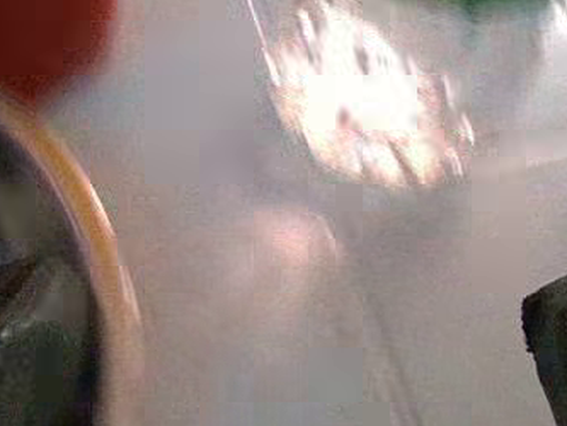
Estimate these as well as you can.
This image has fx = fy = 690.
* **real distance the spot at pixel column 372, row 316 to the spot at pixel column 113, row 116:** 8.8cm
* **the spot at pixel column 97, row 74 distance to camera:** 19.5cm
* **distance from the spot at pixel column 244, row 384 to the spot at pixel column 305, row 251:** 4.2cm
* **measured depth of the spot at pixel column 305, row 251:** 18.1cm
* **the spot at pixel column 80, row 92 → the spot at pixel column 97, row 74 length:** 0.9cm
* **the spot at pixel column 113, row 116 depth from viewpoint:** 19.1cm
